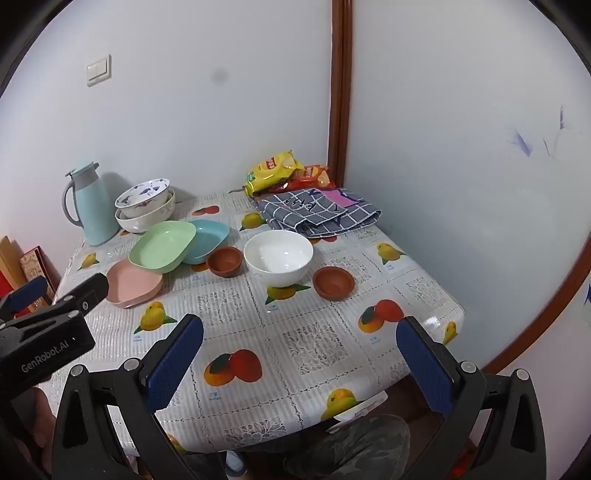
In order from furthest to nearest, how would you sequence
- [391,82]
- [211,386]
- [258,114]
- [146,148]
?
1. [258,114]
2. [146,148]
3. [391,82]
4. [211,386]

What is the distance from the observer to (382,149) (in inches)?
24.53

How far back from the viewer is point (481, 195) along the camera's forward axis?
365 mm

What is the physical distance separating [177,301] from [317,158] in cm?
70.9

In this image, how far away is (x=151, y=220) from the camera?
495 mm

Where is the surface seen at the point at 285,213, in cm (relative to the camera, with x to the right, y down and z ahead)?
(-3.2, -8.3, 49.7)

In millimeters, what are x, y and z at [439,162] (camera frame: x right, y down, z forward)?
(338, -218, 449)

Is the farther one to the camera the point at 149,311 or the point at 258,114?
the point at 258,114

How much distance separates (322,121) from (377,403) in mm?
997

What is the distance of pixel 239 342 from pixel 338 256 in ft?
0.865

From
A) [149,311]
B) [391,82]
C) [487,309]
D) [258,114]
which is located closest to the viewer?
[149,311]

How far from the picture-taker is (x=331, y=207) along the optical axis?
57.8cm

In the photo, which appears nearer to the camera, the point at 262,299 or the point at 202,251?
the point at 262,299

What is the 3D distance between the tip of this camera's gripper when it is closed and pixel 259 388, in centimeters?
20.3

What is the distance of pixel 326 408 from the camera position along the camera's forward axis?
0.246m

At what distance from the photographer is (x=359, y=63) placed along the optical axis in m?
0.547

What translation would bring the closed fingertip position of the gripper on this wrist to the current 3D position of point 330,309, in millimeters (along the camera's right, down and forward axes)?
(49, 61, 241)

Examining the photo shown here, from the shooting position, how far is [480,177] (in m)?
0.355

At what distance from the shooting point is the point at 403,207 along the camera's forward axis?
615mm

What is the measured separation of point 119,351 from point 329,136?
2.965 feet

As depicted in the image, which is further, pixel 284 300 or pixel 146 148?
pixel 146 148

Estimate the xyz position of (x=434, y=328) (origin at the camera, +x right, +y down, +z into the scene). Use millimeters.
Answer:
(234, 133, 332)

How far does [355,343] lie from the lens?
318mm

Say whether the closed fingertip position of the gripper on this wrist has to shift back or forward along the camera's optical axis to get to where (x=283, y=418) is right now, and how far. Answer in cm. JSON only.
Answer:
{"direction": "forward", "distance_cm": 10.1}

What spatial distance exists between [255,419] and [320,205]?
50.1 cm

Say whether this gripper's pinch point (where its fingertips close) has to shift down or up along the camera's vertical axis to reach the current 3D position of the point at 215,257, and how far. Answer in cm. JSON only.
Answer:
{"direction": "up", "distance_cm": 2.5}

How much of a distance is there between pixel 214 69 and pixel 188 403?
808 millimetres
